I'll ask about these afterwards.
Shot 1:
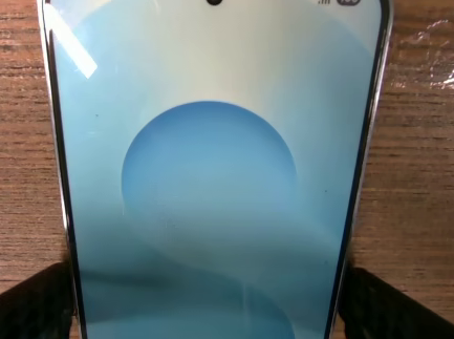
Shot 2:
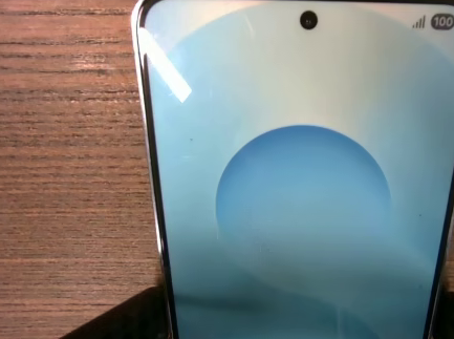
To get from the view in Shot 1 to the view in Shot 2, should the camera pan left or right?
left

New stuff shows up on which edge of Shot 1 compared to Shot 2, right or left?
right

